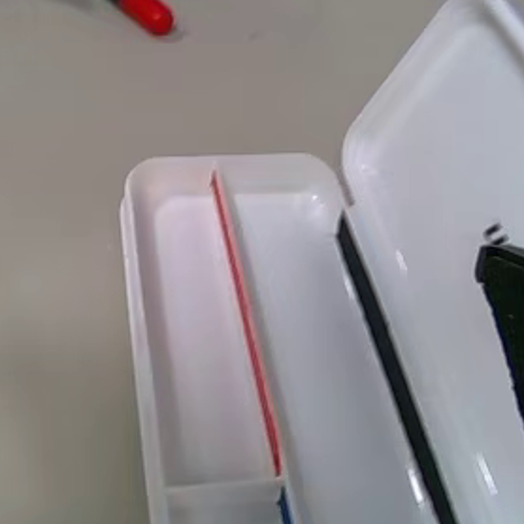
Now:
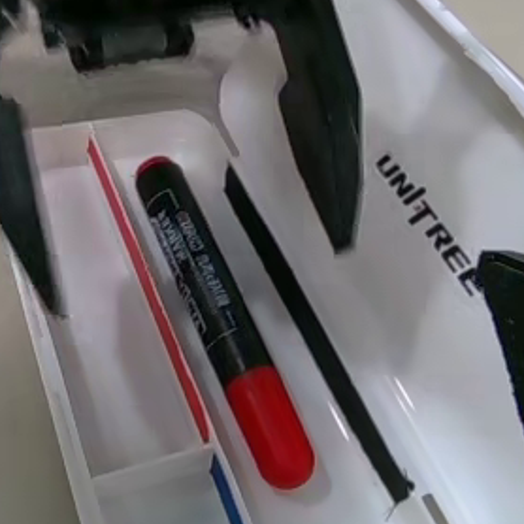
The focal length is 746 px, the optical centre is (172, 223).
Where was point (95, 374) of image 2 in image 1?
[186, 394]
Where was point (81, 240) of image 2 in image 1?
[194, 266]
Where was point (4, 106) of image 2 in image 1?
moved
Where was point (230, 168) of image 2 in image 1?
[344, 216]
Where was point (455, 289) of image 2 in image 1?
out of view
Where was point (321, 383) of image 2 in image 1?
[402, 438]
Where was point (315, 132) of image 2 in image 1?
moved
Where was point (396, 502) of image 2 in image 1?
out of view
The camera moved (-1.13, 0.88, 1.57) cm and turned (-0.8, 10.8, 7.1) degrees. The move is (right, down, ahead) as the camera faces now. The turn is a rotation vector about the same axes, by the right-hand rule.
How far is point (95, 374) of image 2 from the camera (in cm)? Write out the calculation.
In image 1: (186, 394)
Lens distortion: small
Corrected for the turn = (186, 394) rotated by (0.8, -10.8, -7.1) degrees = (65, 391)
Parallax in x = 65 - 95 = -30 px
Pixels from centre = 65 - 172 = -107 px
Depth = (focal length * move right - pixels from centre * move ahead) / parallax = (746 * (-1.13) - (-107) * 1.57) / (-30) = (-842.98 - (-167.99)) / (-30) = -674.99 / (-30) = 22.5 cm
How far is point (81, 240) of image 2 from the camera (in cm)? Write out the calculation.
In image 1: (194, 266)
Lens distortion: small
Corrected for the turn = (194, 266) rotated by (0.8, -10.8, -7.1) degrees = (57, 262)
Parallax in x = 57 - 81 = -24 px
Pixels from centre = 57 - 172 = -115 px
Depth = (focal length * move right - pixels from centre * move ahead) / parallax = (746 * (-1.13) - (-115) * 1.57) / (-24) = (-842.98 - (-180.55)) / (-24) = -662.43 / (-24) = 27.6 cm
